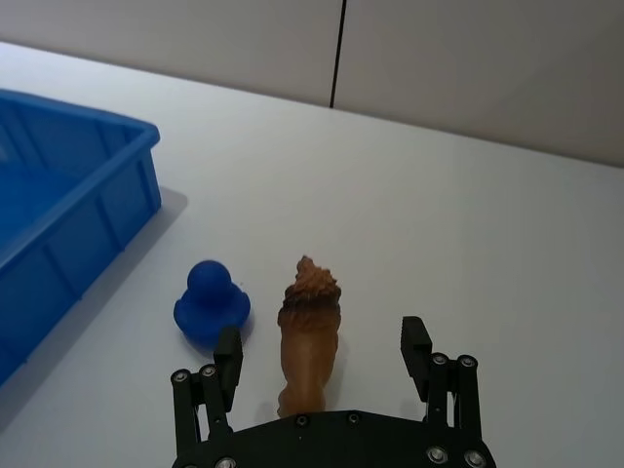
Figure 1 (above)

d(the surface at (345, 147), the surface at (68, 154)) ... 0.261 metres
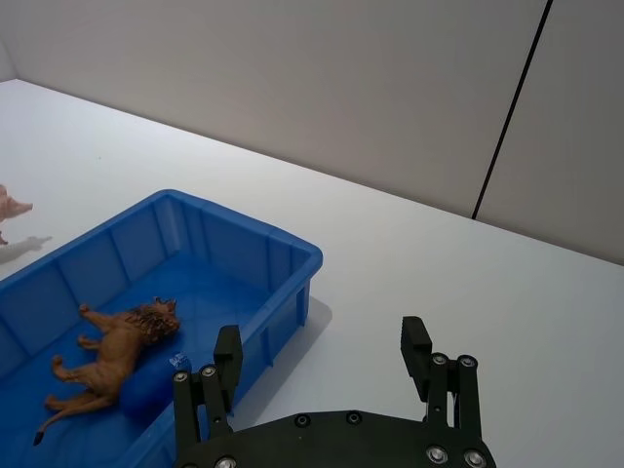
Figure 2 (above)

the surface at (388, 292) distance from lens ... 0.366 metres
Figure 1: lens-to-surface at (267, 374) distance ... 0.232 metres
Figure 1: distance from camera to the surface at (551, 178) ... 0.398 metres
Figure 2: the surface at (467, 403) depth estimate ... 0.131 metres
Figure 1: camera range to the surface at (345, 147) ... 0.414 metres
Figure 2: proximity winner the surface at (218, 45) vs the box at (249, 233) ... the box at (249, 233)
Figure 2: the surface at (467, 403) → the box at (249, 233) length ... 0.229 metres
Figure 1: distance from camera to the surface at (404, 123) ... 0.468 metres
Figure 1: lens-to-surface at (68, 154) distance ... 0.322 metres
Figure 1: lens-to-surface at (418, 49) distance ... 0.408 metres
